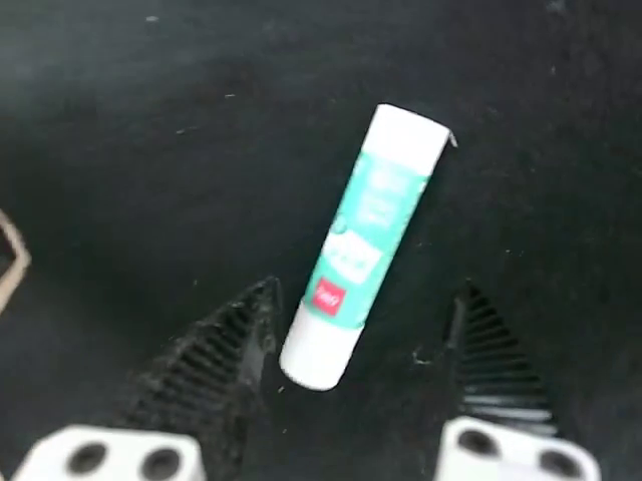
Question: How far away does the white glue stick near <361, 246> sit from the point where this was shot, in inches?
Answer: about 5.0 in

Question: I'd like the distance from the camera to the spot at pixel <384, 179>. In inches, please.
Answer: about 4.8 in

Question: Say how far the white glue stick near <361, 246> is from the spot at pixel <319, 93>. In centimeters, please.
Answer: about 4.7 cm

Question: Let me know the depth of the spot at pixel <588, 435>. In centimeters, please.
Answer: about 17.0 cm

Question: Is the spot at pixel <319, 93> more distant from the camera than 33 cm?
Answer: nope

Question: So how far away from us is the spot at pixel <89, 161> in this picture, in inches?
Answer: about 5.3 in

